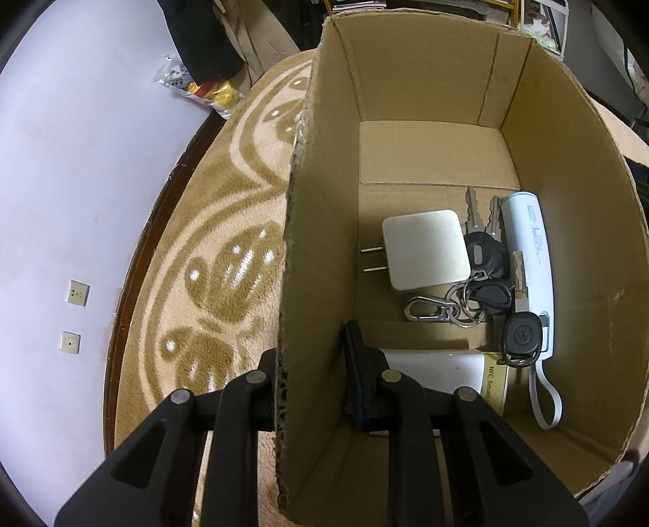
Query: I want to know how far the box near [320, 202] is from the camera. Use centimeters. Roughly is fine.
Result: About 9 centimeters from the camera.
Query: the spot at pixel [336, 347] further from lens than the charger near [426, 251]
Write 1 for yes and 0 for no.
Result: 0
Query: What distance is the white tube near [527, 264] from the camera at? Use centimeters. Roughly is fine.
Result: Close to 12 centimeters.
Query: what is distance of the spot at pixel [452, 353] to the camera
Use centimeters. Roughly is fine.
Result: It's roughly 12 centimeters from the lens.
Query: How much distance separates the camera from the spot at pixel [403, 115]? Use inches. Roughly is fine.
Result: The camera is 7 inches from the spot at pixel [403, 115].
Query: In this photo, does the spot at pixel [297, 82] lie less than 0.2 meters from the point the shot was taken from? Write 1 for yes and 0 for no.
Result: 0
